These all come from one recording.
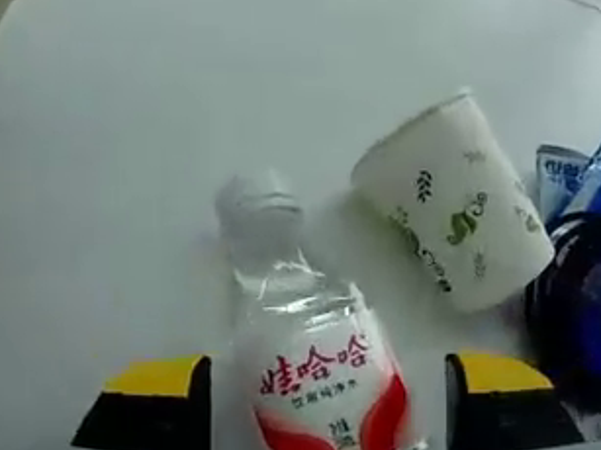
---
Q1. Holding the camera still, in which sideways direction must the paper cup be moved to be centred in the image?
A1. Left.

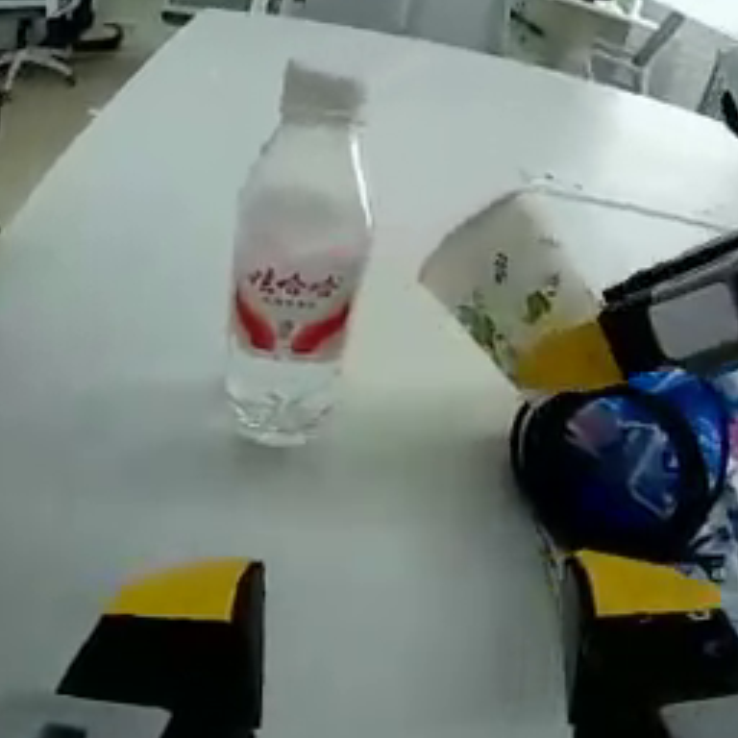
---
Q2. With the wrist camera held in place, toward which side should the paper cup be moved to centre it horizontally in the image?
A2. Left.

